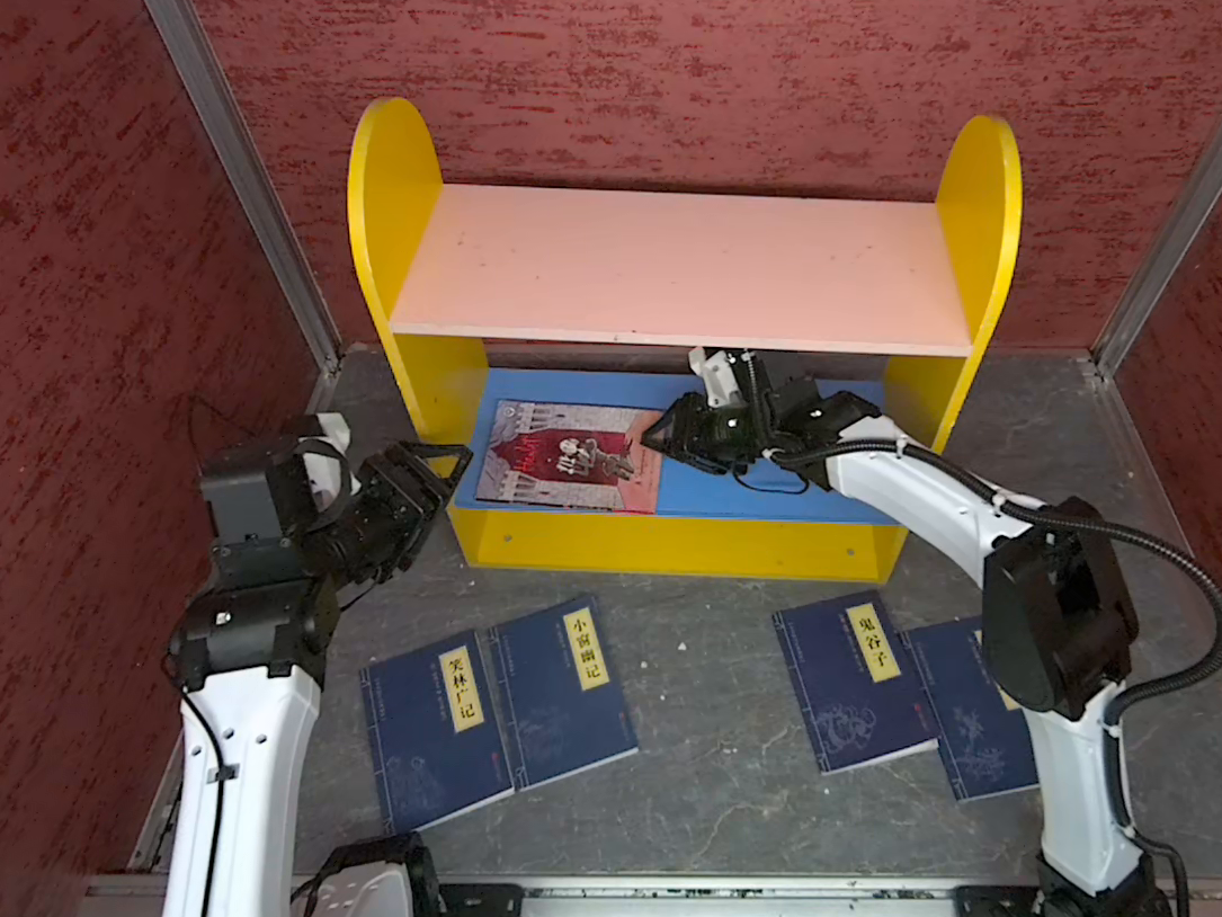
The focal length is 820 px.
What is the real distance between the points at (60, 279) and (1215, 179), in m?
1.271
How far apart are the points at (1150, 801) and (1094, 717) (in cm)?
36.9
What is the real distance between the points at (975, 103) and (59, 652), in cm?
110.3
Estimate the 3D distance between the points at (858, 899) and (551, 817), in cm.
30.9
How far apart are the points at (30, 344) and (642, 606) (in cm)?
64.5
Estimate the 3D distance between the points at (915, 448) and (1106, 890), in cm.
37.6
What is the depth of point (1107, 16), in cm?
88.3
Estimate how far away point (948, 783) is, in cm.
84.3
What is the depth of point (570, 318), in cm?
69.2
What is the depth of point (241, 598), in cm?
50.6
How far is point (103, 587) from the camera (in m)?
0.791
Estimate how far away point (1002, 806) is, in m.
0.830
